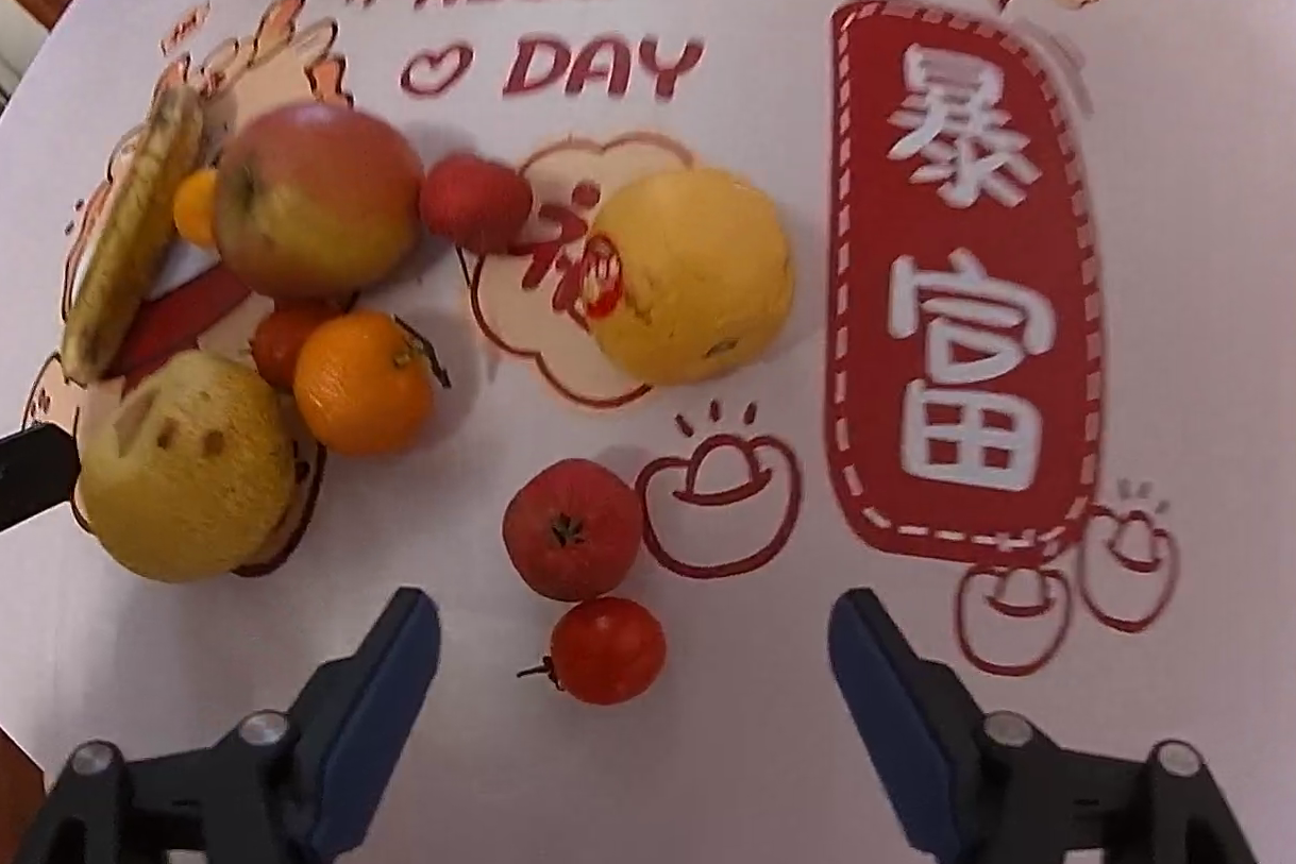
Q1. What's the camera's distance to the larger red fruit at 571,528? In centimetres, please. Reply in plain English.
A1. The camera is separated from the larger red fruit at 571,528 by 15.0 cm.

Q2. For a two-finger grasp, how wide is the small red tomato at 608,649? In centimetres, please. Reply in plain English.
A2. The span of the small red tomato at 608,649 from edge to edge is 2.9 cm.

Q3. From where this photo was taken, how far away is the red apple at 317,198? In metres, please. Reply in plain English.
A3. Along the camera's viewing axis, the red apple at 317,198 is 0.152 m out.

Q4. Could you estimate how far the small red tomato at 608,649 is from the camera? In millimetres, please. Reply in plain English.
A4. Relative to the camera, the small red tomato at 608,649 sits at a depth of 148 mm.

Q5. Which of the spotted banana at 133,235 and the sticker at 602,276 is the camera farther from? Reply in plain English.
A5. Out of the spotted banana at 133,235 and the sticker at 602,276, the one further from the camera is the spotted banana.

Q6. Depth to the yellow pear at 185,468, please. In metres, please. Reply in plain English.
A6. The range from the camera to the yellow pear at 185,468 is 0.137 m.

